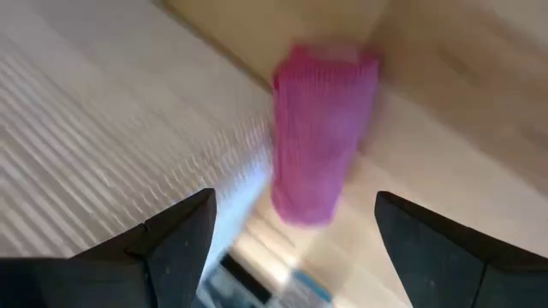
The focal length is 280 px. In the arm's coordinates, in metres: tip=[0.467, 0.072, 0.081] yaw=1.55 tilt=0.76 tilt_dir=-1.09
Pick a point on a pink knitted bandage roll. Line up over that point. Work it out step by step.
Pink knitted bandage roll: at (324, 133)
Spot straight below the gripper: (379, 127)
Error right in the picture ~ -0.014 m
Error up in the picture ~ 0.008 m (measured parallel to the ground, though from here the point appears below the landing spot)
Picture right, in the arm's axes = (cos(yaw), sin(yaw)) = (cos(1.55), sin(1.55)) = (0.021, 1.000)
Picture up, in the arm's axes = (-sin(yaw), cos(yaw)) = (-1.000, 0.021)
Move = error right * picture right + error up * picture up = -0.014 * (0.021, 1.000) + 0.008 * (-1.000, 0.021) = (-0.008, -0.014) m
New position = tip + move = (0.467, 0.072) + (-0.008, -0.014) = (0.459, 0.058) m
Length of the move = sqrt((-0.008)**2 + (-0.014)**2) = 0.016 m
Lined up before moving (within 0.02 m)? 0.016 < 0.02, so yes
